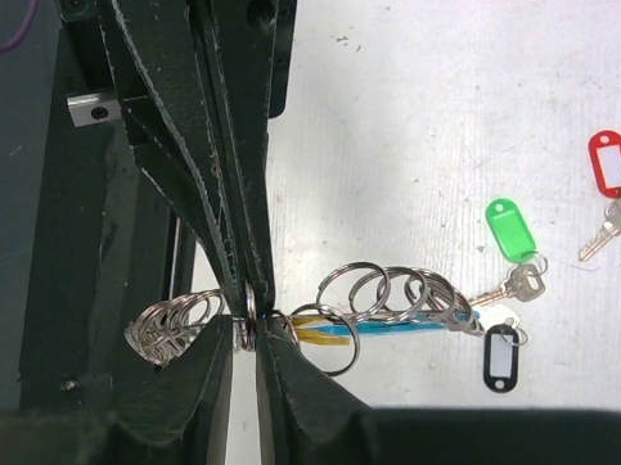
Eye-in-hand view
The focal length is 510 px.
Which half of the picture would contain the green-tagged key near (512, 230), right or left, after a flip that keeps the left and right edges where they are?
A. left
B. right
B
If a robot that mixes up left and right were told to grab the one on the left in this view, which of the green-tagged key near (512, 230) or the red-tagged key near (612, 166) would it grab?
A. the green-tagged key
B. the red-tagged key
B
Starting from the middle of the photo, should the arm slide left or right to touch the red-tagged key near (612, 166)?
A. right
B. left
A
